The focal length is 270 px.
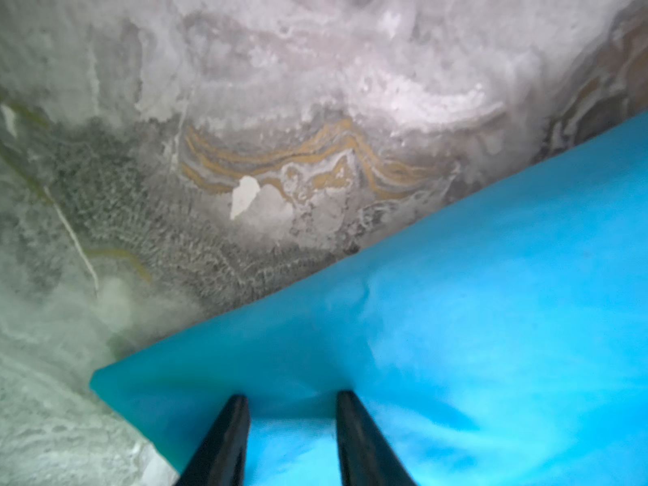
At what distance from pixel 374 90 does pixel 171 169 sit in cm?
6.2

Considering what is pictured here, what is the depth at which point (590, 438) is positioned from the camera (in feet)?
0.39

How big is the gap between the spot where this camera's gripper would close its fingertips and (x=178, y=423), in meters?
0.04

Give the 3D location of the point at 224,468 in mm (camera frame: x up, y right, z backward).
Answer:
(-50, -24, -61)

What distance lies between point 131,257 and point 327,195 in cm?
6.1

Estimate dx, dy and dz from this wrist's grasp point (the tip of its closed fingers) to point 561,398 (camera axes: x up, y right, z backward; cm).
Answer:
(0.0, 9.5, -1.4)

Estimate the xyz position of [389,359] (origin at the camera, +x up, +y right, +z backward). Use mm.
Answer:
(-36, 21, -93)

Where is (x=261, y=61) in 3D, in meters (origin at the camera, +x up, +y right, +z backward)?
(0.046, -0.017, -0.073)

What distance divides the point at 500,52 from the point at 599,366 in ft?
0.34

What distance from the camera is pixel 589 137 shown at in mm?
104

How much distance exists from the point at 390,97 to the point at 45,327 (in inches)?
4.74

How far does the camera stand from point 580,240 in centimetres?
9.2

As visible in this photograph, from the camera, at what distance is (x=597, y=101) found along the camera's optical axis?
10.2cm

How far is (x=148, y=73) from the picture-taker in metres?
0.07

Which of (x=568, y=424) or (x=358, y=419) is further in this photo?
(x=568, y=424)

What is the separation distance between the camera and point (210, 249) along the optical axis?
7.9 cm

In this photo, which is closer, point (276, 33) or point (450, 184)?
point (276, 33)

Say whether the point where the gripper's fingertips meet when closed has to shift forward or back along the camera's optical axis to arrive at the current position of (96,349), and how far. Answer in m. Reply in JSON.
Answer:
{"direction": "back", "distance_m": 0.018}

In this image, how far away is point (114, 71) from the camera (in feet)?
0.21

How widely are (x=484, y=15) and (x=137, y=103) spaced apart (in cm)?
10.1

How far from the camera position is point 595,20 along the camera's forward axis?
0.10 meters

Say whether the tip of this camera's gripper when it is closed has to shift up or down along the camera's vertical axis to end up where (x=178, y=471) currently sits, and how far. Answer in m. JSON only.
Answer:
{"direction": "down", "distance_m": 0.020}

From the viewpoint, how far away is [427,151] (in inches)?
3.56
